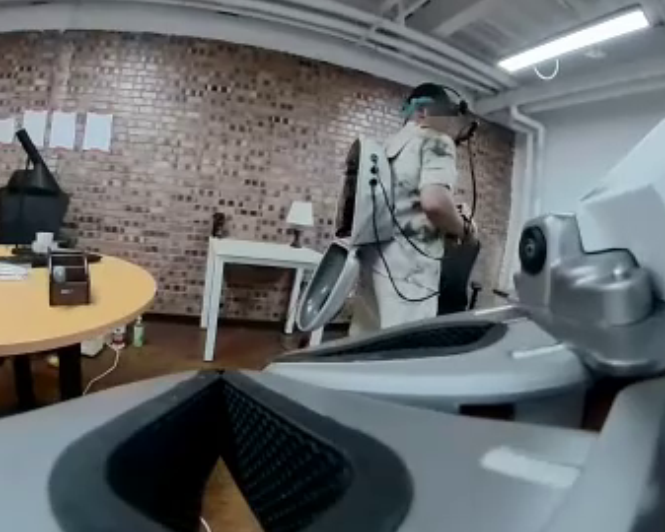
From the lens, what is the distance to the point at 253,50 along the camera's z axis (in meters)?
2.085

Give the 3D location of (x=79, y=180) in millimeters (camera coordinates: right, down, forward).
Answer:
(-1881, -644, 1645)

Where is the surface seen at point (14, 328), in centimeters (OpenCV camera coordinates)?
(-59.8, 15.3, 36.3)

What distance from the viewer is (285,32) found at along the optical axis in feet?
7.104

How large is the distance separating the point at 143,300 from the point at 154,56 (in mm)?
2208

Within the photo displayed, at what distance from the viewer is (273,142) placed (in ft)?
7.631

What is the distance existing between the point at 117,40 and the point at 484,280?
15.489ft

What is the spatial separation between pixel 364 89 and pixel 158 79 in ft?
6.141

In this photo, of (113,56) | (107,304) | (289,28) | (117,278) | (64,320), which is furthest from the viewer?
(289,28)

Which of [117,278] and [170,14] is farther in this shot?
[170,14]

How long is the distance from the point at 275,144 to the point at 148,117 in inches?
42.15

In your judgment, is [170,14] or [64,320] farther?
[170,14]

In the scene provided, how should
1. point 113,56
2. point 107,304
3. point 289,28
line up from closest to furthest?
point 107,304
point 113,56
point 289,28

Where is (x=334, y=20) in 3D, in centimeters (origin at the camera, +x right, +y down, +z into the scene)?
(16.4, -192.2, 199.5)

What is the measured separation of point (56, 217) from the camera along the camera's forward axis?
4.552 feet

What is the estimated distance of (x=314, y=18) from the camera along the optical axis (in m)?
1.927

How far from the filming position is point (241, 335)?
7.747 feet

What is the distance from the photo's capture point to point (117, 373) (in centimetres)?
140.3

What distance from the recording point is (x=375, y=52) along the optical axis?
261.4 cm

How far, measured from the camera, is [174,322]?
2.241 metres

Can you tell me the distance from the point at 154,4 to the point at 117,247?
2120 millimetres

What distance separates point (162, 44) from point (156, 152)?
3.106 ft

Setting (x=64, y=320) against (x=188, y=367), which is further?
(x=188, y=367)
